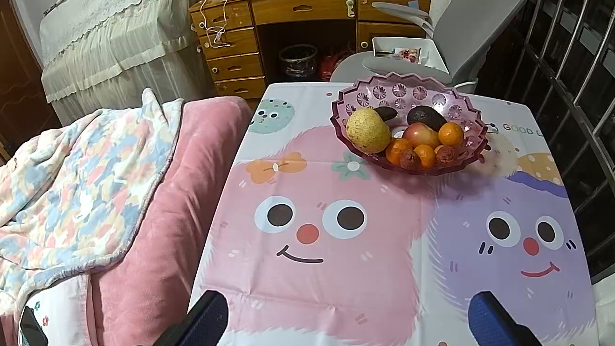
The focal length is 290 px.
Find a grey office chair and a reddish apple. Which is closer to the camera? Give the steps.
Grey office chair: at (477, 13), depth ≈ 64.1 cm
Reddish apple: at (420, 137), depth ≈ 45.3 cm
Compare the depths: 45.3 < 64.1
Closer to the camera: reddish apple
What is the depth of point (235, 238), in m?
0.43
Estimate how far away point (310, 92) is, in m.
0.63
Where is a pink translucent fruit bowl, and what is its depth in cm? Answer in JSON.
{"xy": [393, 97], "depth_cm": 55.6}
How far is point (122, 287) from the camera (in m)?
0.51
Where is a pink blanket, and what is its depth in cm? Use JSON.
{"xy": [158, 246], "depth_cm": 57.7}
